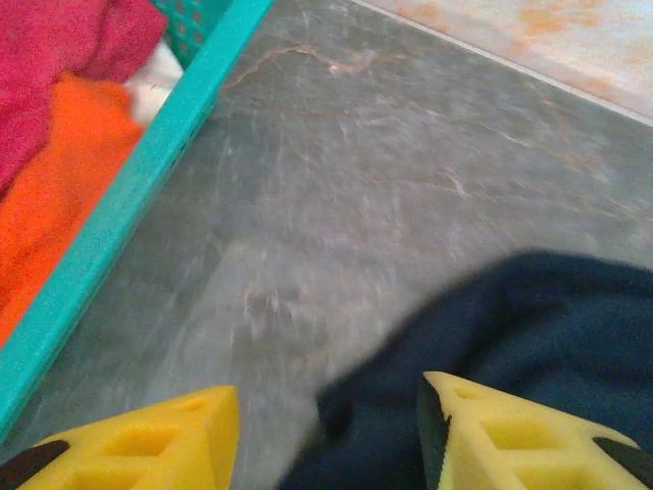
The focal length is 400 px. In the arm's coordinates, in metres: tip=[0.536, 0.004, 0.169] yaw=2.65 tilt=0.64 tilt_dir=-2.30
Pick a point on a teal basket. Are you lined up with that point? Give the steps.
Teal basket: at (196, 28)
Going straight down, the gripper lands at: (286, 346)
Offset right in the picture ≈ -0.053 m
Offset up in the picture ≈ 0.173 m
Picture right, in the arm's axes = (cos(yaw), sin(yaw)) = (cos(2.65), sin(2.65)) = (-0.882, 0.472)
Picture up, in the arm's axes = (-sin(yaw), cos(yaw)) = (-0.472, -0.882)
Move = offset right · picture right + offset up · picture up = -0.053 · (-0.882, 0.472) + 0.173 · (-0.472, -0.882) = (-0.035, -0.178) m
Goal = tip + move = (0.536, 0.004) + (-0.035, -0.178) = (0.501, -0.174) m
Distance to move = √((-0.035)² + (-0.178)²) = 0.181 m
Lined up (within 0.02 m)? 0.181 ≥ 0.02, so no
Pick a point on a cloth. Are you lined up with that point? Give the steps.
Cloth: at (549, 329)
Going straight down, the gripper lands at: (286, 346)
Offset right in the picture ≈ 0.152 m
Offset up in the picture ≈ 0.009 m
Picture right, in the arm's axes = (cos(yaw), sin(yaw)) = (cos(2.65), sin(2.65)) = (-0.882, 0.472)
Picture up, in the arm's axes = (-sin(yaw), cos(yaw)) = (-0.472, -0.882)
Move = offset right · picture right + offset up · picture up = 0.152 · (-0.882, 0.472) + 0.009 · (-0.472, -0.882) = (-0.138, 0.064) m
Goal = tip + move = (0.536, 0.004) + (-0.138, 0.064) = (0.398, 0.068) m
Distance to move = √((-0.138)² + 0.064²) = 0.152 m
Lined up (within 0.02 m)? 0.152 ≥ 0.02, so no
